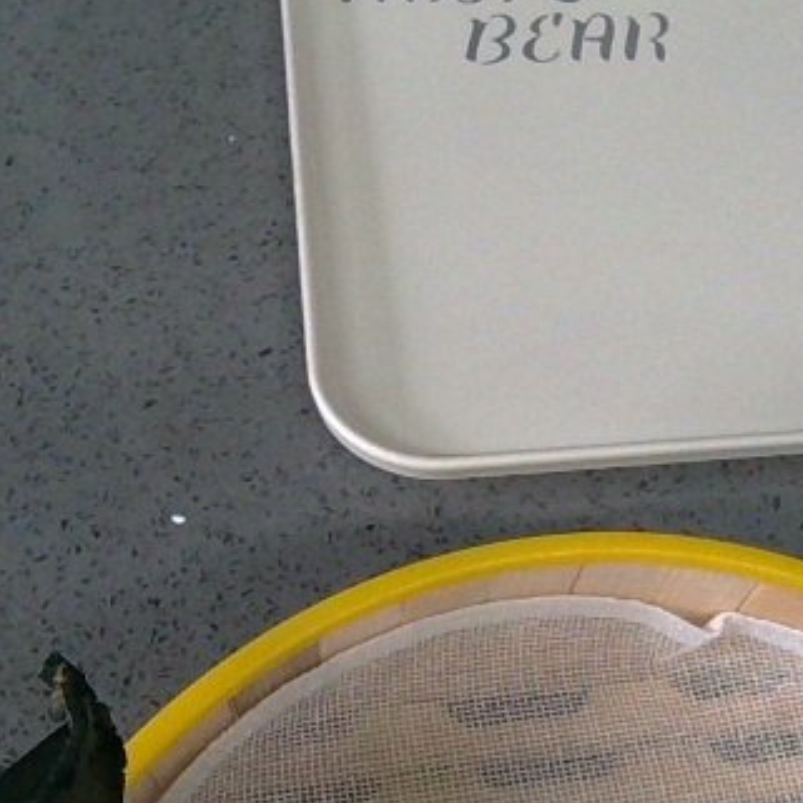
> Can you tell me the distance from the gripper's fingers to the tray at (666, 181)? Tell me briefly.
Straight-line range from the fingertips to the tray at (666, 181): 0.284 meters.
